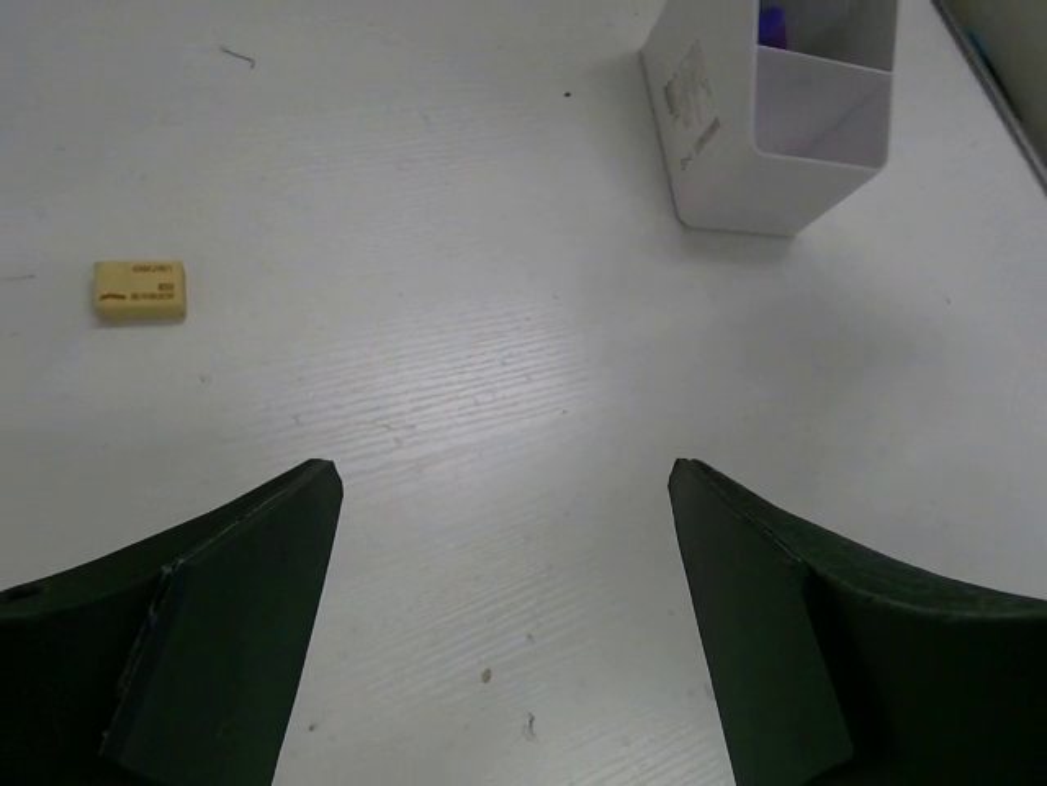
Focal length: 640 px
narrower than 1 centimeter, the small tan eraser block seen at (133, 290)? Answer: no
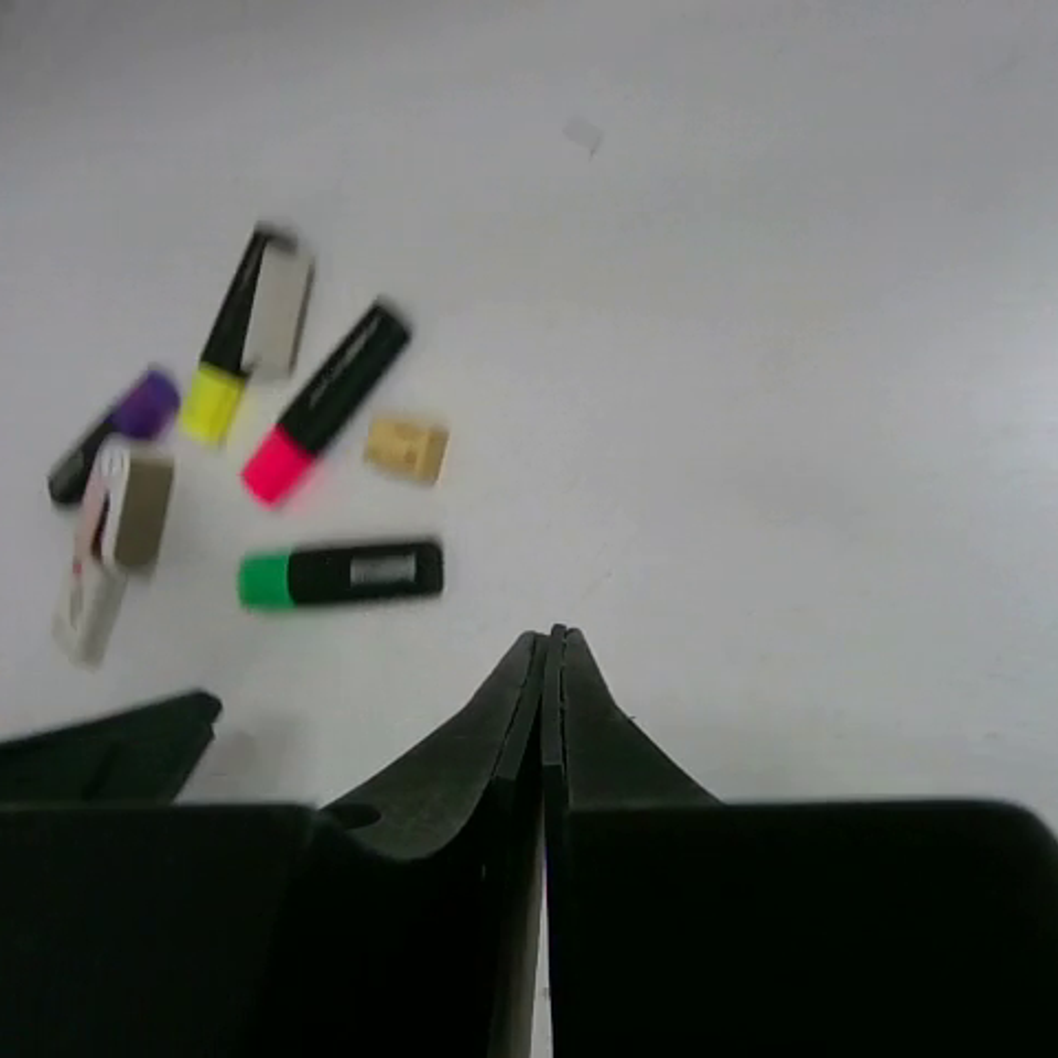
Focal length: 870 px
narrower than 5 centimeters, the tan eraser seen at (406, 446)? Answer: yes
